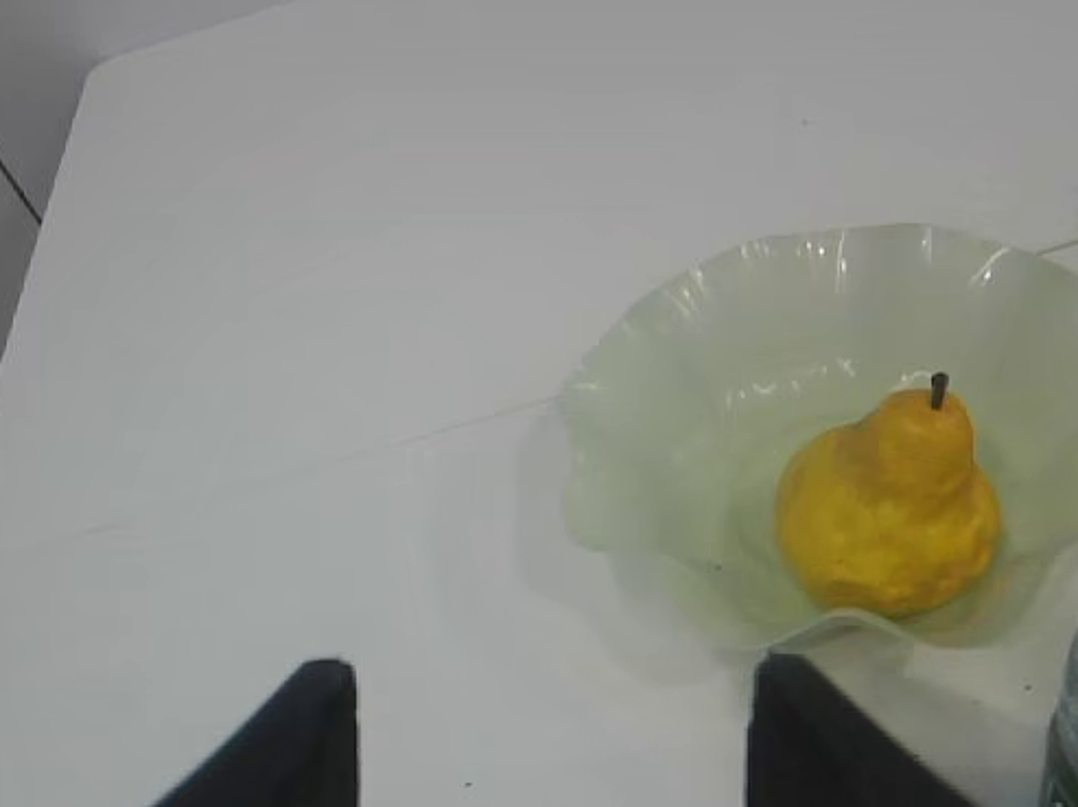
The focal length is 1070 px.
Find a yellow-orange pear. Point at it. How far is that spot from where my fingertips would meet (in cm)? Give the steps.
Where the fingertips would meet: at (550, 734), depth: about 12.0 cm
Yellow-orange pear: at (895, 515), depth: about 35.1 cm
Ahead = object depth - fingertip depth = 35.1 - 12.0 = 23.1 cm
Right of the fingertips: about 11.6 cm
Down from the fingertips: about -1.1 cm
Total distance = sqrt(ahead^2 + right^2 + down^2) = sqrt(23.1^2 + 11.6^2 + (-1.1)^2) = 25.9 cm
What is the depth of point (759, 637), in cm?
38.2
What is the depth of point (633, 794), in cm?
36.8
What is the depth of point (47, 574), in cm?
51.7
